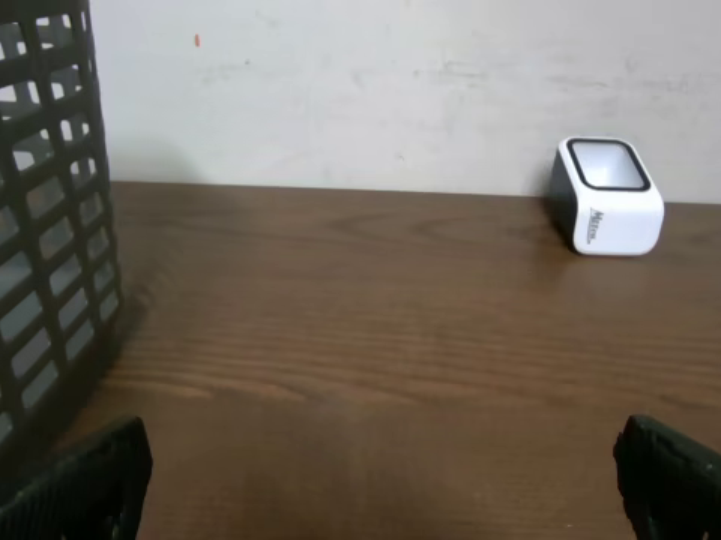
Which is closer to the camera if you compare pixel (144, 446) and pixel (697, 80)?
In this photo, of pixel (144, 446) and pixel (697, 80), the one closer to the camera is pixel (144, 446).
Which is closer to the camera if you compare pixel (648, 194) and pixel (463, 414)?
In this photo, of pixel (648, 194) and pixel (463, 414), the one closer to the camera is pixel (463, 414).
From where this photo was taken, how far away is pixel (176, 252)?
The camera depth at pixel (176, 252) is 47.4 centimeters.
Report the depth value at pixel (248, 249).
The camera depth at pixel (248, 249) is 48.2 centimeters.
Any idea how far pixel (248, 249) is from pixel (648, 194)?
As the crow flies, pixel (248, 249) to pixel (648, 194) is 39.1 centimeters.
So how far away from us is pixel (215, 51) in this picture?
Pixel (215, 51) lies at roughly 52.5 centimeters from the camera.
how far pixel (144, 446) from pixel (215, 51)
A string stretched from pixel (144, 446) to pixel (215, 51) would measure 51.9 centimeters.
